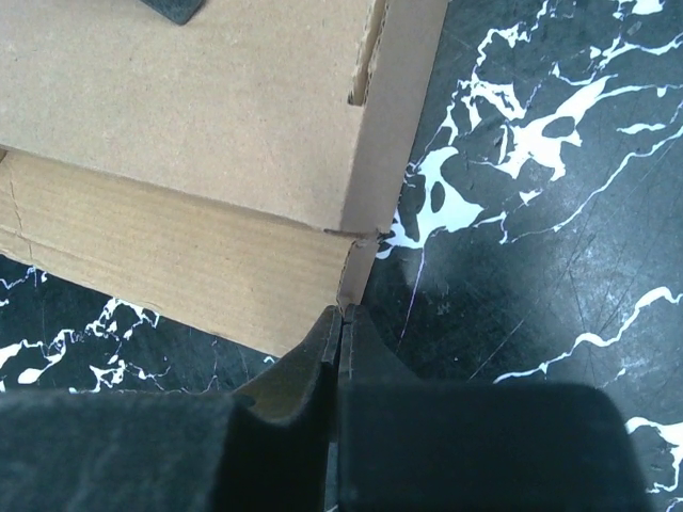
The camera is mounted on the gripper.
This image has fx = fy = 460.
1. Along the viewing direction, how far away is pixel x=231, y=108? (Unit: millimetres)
119
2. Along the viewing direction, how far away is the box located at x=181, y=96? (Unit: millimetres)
122
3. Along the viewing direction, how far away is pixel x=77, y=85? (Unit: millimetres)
131
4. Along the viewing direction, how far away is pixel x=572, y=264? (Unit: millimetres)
140
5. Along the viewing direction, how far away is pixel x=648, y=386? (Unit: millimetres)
134
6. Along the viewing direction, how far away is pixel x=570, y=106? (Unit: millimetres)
138
